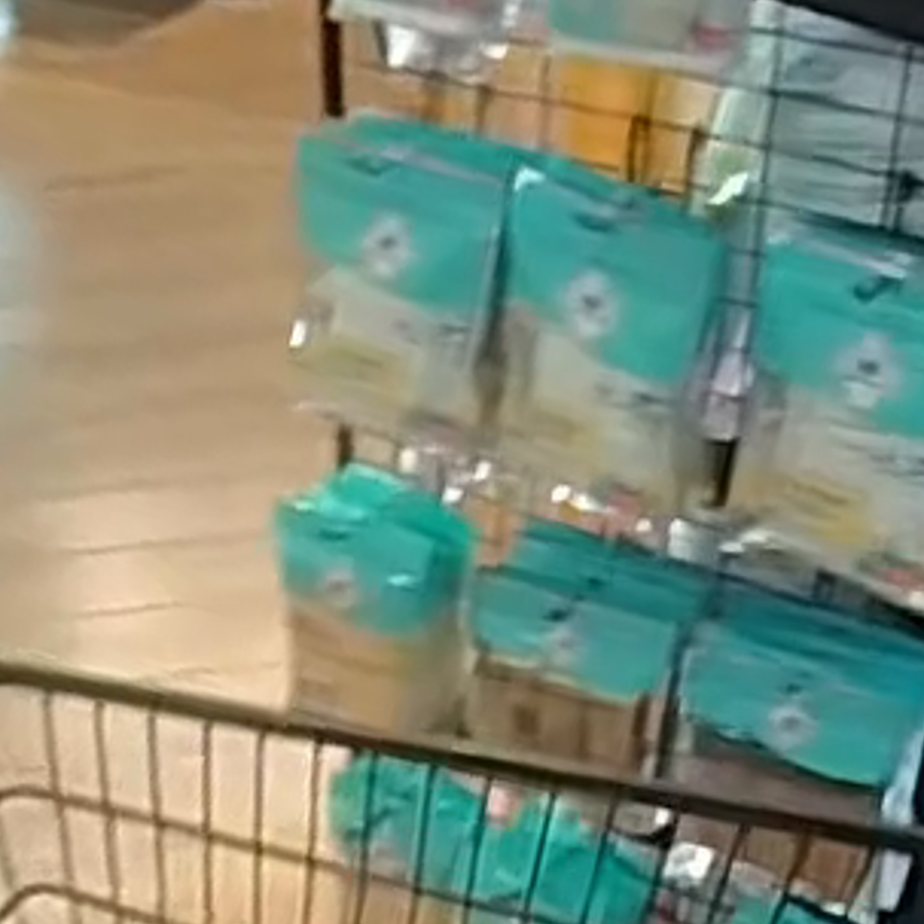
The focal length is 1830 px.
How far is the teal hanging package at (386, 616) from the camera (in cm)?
116.9
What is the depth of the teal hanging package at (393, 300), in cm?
104.1
